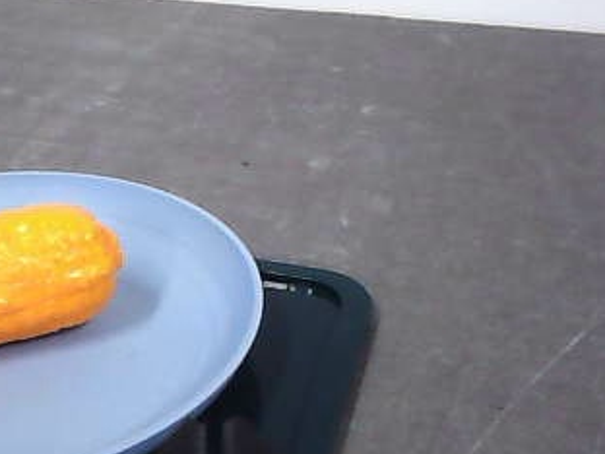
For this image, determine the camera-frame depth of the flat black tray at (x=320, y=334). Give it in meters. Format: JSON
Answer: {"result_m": 0.34}
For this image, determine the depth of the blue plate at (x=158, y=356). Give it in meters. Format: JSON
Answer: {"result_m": 0.32}
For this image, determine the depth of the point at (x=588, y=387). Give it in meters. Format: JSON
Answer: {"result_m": 0.33}
